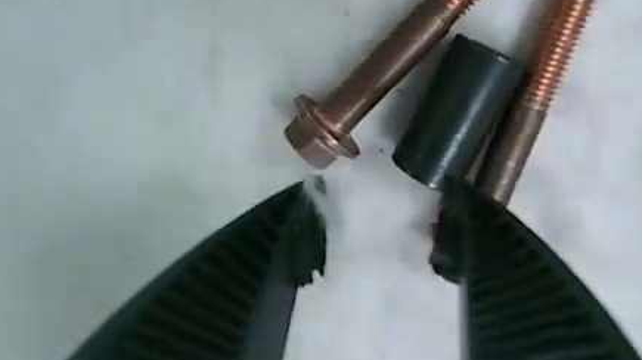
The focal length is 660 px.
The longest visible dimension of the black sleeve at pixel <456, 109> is 35 mm.
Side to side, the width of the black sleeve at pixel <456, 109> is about 18 mm.
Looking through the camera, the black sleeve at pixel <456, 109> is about 150 mm away.
